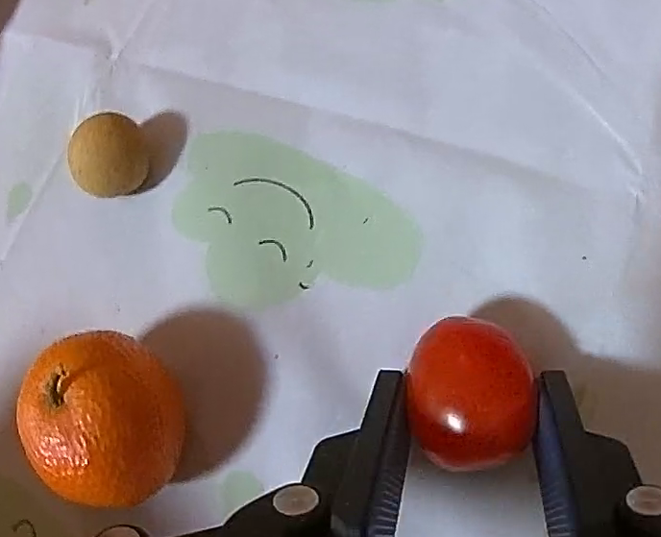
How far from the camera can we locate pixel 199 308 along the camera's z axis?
149 mm

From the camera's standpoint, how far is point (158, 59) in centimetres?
18.2

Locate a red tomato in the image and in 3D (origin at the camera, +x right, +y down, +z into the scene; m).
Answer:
[472,394], at (0.026, 0.024, 0.106)

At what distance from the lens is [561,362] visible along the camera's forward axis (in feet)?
0.40

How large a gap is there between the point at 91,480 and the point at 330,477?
55 mm

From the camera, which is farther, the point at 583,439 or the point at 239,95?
the point at 239,95

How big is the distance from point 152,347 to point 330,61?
0.306 feet

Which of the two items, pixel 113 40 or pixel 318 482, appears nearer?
pixel 318 482

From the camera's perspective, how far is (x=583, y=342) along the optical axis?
0.403 ft

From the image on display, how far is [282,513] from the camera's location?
8.1 centimetres

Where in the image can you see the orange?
(100, 417)

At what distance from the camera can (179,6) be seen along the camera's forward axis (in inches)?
7.41

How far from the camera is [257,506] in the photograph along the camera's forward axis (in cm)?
8.2

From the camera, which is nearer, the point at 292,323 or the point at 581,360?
the point at 581,360

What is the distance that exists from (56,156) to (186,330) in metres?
0.08

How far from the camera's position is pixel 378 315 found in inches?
5.40

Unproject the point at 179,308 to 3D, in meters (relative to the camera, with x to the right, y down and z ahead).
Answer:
(-0.040, 0.011, 0.150)

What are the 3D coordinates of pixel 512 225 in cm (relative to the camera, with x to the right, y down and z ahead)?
(4.3, -1.0, 13.6)

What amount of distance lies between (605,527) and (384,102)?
0.394 ft
